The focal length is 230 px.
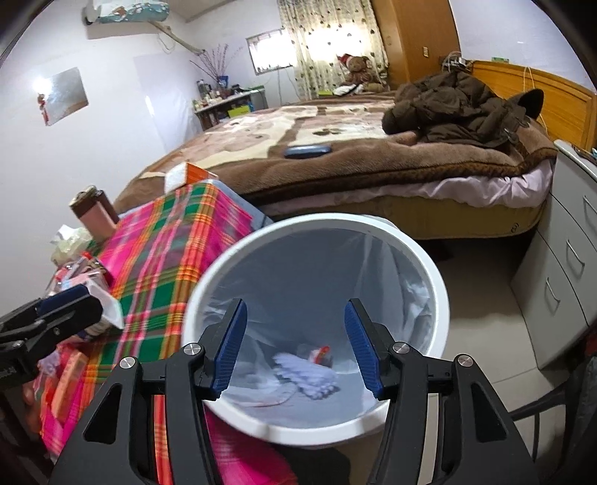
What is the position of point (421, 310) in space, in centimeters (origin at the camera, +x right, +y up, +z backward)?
(11.6, -5.6, -17.9)

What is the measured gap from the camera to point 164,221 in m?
0.389

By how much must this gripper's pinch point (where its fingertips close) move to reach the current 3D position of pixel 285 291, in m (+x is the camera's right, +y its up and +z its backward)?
(-0.011, -0.021, -0.172)

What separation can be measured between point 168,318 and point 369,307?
9.51 inches

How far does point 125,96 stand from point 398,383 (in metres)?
2.223

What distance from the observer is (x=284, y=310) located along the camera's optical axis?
30.5 centimetres

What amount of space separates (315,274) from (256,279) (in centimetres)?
7.6

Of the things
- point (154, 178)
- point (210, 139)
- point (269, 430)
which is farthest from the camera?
point (210, 139)

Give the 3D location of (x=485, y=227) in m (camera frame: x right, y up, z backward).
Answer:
(0.543, 0.058, -0.475)

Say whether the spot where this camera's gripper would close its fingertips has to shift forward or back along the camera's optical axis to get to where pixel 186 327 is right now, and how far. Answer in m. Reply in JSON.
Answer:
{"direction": "forward", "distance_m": 0.064}

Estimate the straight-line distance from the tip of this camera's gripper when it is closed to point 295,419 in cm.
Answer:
10.9

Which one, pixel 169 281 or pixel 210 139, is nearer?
pixel 169 281

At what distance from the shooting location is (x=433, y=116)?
1.715 feet

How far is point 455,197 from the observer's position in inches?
18.06

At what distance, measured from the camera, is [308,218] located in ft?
0.903

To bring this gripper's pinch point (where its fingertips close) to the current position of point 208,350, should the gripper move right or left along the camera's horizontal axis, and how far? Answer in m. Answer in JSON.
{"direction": "left", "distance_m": 0.033}

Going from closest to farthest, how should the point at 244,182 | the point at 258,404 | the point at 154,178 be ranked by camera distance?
the point at 258,404 < the point at 244,182 < the point at 154,178

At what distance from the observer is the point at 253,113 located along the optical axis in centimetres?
168.5

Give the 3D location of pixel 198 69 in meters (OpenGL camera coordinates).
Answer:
(-1.141, 2.164, -1.990)

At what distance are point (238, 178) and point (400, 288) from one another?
19.84 inches

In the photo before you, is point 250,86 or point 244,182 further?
point 250,86

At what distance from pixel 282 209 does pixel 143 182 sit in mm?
646

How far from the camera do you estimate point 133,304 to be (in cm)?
23.9

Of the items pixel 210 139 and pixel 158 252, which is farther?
pixel 210 139

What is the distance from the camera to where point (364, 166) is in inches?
19.59

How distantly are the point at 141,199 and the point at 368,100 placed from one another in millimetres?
1445

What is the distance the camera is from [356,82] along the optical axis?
6.124 ft
